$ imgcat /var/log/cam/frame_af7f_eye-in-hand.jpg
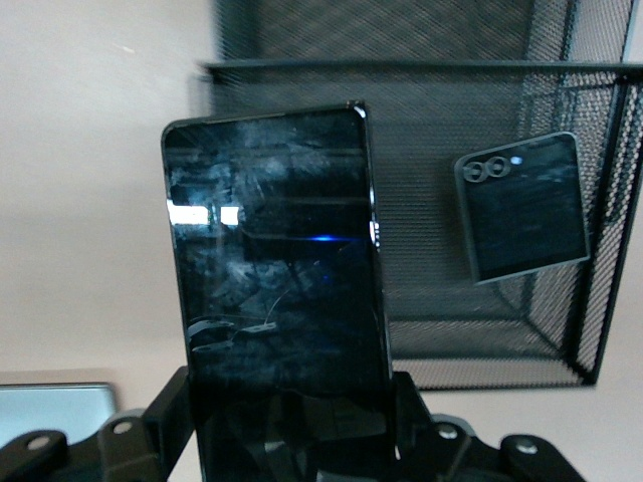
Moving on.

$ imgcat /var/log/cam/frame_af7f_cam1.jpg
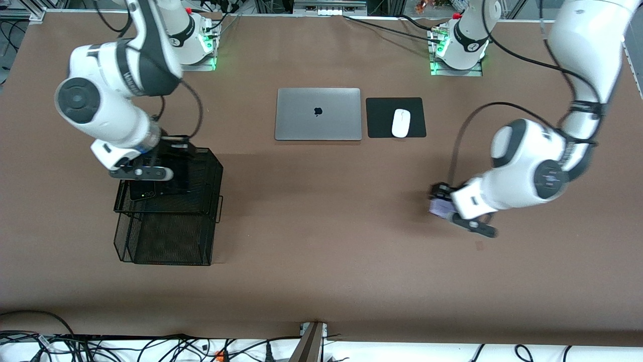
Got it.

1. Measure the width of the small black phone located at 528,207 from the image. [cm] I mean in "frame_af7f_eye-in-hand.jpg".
7.2
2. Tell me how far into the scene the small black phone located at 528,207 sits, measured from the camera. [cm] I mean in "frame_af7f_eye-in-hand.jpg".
23.5
